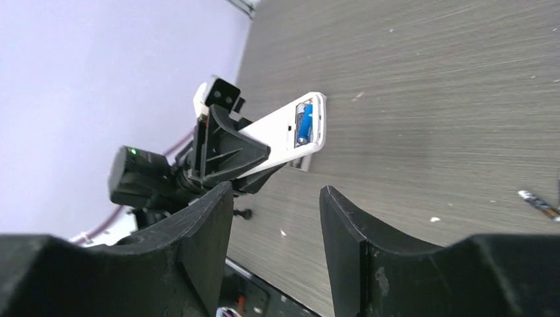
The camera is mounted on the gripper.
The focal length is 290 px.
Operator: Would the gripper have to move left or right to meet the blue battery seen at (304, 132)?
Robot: right
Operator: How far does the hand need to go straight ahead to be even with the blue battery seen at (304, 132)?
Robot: 0.088 meters
